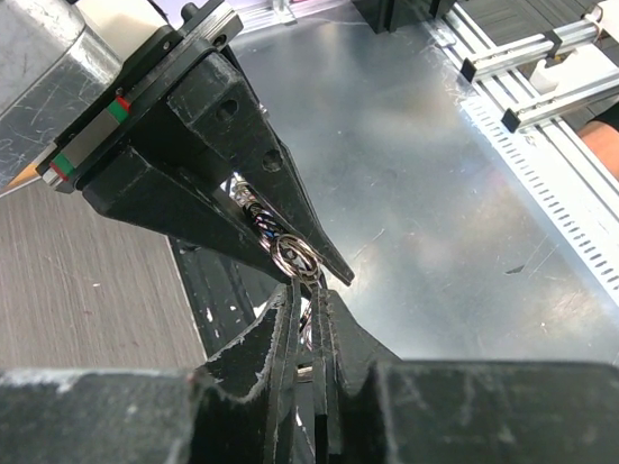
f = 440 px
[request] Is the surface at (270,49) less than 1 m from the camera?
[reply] Yes.
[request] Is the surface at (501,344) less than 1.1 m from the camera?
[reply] Yes.
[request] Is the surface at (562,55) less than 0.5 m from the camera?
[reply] No.
